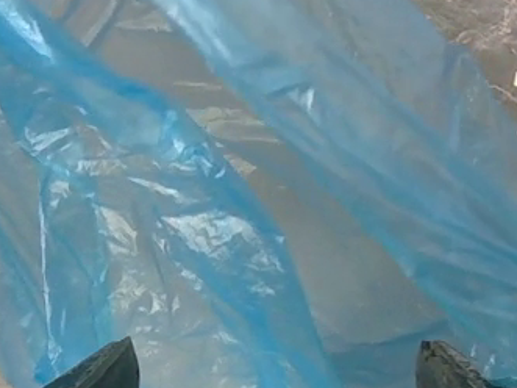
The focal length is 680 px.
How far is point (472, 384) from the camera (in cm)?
11.2
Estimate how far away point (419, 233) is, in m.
0.271
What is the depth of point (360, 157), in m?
0.283
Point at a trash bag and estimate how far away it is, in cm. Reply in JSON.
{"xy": [200, 160], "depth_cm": 31.3}
